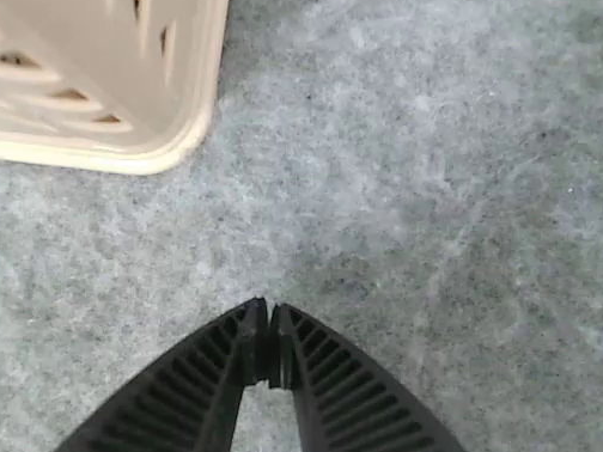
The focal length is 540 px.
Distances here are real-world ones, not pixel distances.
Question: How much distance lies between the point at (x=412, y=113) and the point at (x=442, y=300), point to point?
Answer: About 5 cm

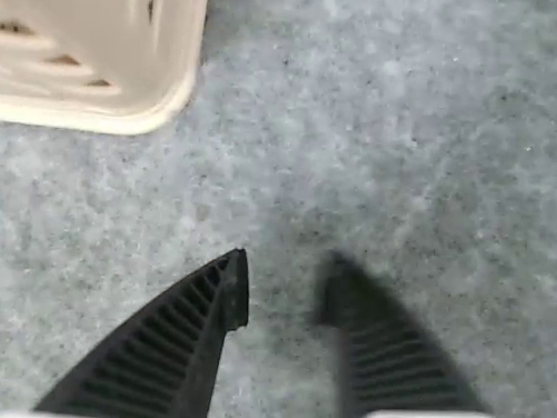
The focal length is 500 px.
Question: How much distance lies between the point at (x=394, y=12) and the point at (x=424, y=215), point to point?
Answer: About 6 cm

